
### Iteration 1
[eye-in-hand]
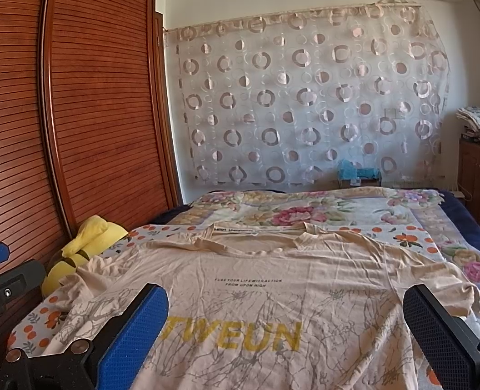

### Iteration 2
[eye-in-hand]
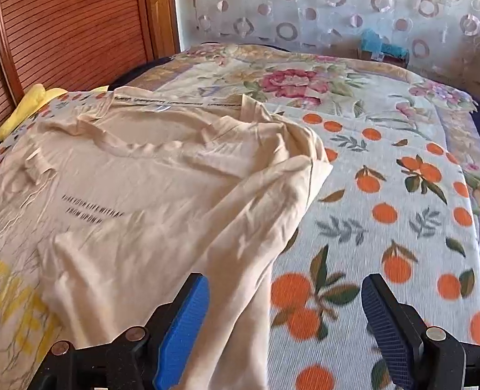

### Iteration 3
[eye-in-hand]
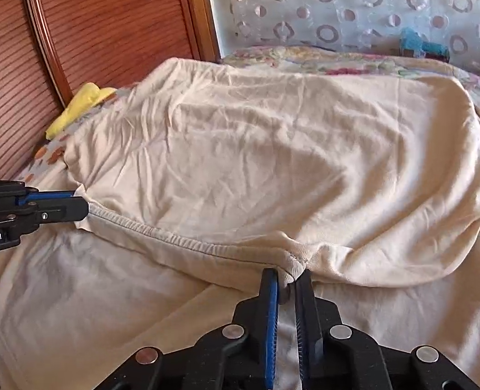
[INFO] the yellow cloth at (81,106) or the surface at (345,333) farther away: the yellow cloth at (81,106)
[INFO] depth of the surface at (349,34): 169 cm
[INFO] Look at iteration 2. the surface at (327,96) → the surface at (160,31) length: 93 cm
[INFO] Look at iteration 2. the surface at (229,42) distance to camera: 199 cm
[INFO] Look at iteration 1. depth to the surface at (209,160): 245 cm
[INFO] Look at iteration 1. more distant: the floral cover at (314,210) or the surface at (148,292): the floral cover at (314,210)
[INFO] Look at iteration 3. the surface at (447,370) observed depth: 5 cm
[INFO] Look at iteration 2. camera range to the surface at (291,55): 126 cm
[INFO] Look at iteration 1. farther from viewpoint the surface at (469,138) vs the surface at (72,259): the surface at (469,138)
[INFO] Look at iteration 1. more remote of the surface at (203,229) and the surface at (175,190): the surface at (175,190)
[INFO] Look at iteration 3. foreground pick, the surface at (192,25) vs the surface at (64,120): the surface at (64,120)
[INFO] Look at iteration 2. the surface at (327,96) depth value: 96 cm
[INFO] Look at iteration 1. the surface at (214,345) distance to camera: 31 cm
